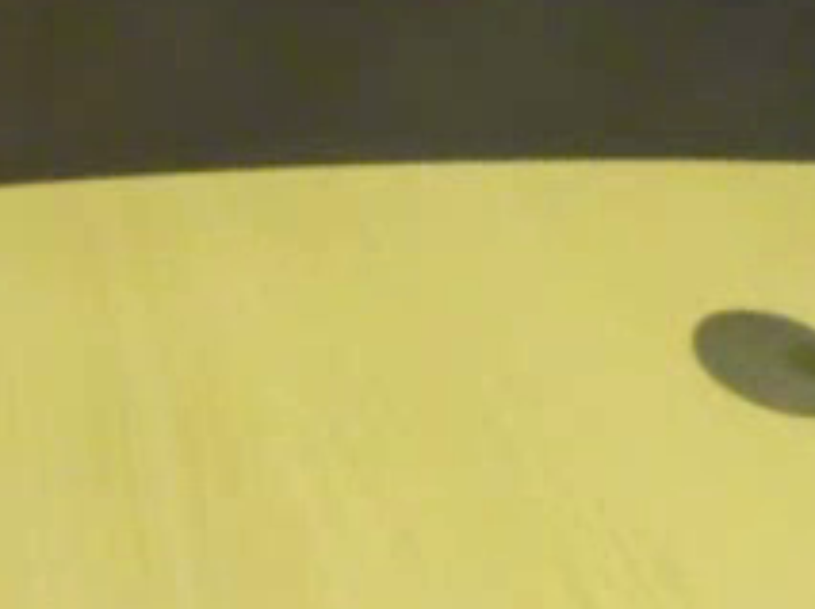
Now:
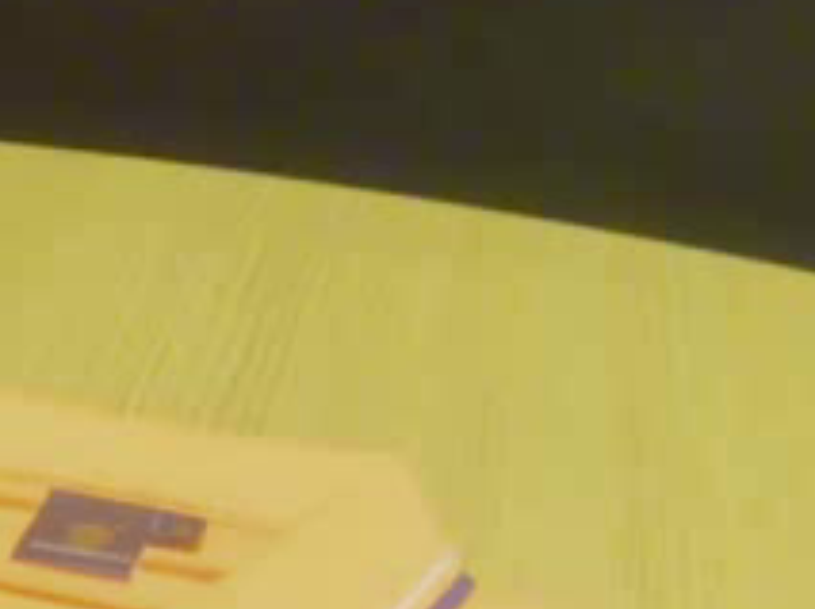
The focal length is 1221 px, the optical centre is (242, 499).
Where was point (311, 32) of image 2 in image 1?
out of view
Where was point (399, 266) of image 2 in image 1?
out of view
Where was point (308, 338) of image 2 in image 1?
out of view
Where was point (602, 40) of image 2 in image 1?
out of view
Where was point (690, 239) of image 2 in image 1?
out of view
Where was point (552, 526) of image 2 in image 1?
out of view
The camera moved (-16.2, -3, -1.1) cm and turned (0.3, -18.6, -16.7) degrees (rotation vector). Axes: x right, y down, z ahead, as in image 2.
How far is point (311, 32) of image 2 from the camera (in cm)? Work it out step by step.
In image 1: out of view, so can't triangulate
Estimated depth ≈ 41.2 cm
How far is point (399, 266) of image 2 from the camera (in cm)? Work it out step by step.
In image 1: out of view, so can't triangulate
Estimated depth ≈ 39.3 cm
